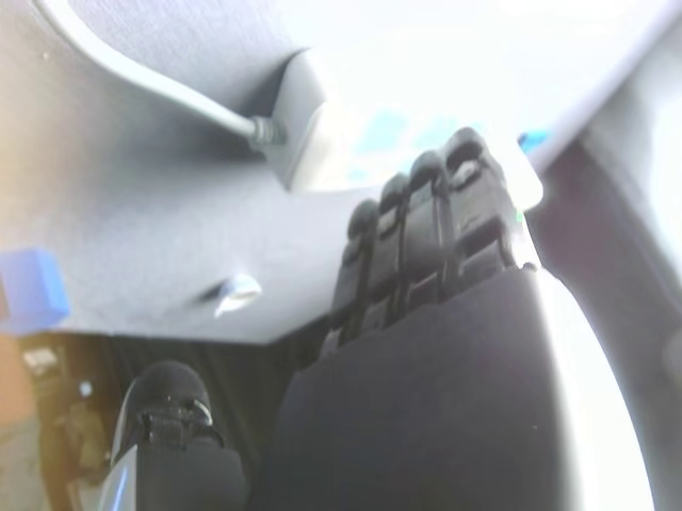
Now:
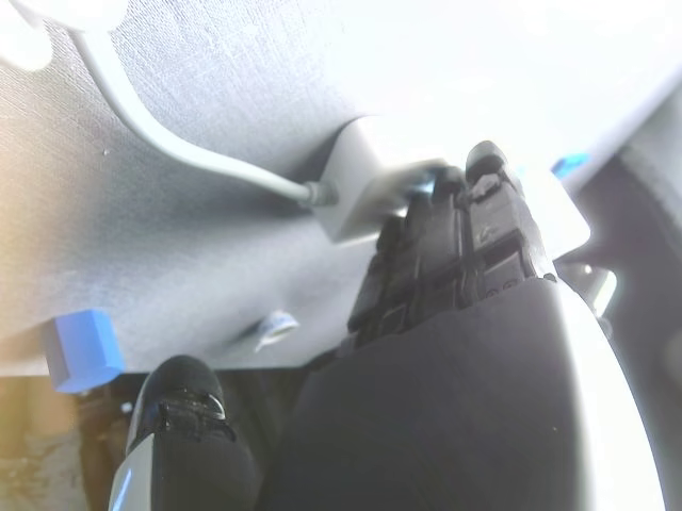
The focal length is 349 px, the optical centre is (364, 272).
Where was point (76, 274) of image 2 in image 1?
[17, 202]
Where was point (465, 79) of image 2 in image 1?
[424, 25]
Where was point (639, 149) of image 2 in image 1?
[600, 134]
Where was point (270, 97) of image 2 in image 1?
[221, 14]
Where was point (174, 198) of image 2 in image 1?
[121, 122]
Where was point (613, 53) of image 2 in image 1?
[571, 22]
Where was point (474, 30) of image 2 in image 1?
out of view
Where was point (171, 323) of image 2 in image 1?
[124, 275]
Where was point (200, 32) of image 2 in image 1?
out of view
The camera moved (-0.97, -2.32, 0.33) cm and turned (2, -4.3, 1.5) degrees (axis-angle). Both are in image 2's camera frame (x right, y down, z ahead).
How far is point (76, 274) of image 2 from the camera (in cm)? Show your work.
Same point in image 1: (17, 202)
Lens distortion: too large to triangulate
Depth by eye ≈ 16.3 cm
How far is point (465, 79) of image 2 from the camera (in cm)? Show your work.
Same point in image 1: (424, 25)
Lens distortion: small
Corrected for the turn = (424, 25) rotated by (-2, 4.3, -1.5) degrees = (443, 38)
Parallax in y = 38 - 79 = -41 px
Pixels from centre = 38 - 272 = -234 px
Depth = (focal length · move down - pixels from centre · move ahead) / parallax = (349 · (-2.32) - (-234) · 0.33) / (-41) = (-809.68 - (-77.22)) / (-41) = -732.46 / (-41) = 17.9 cm
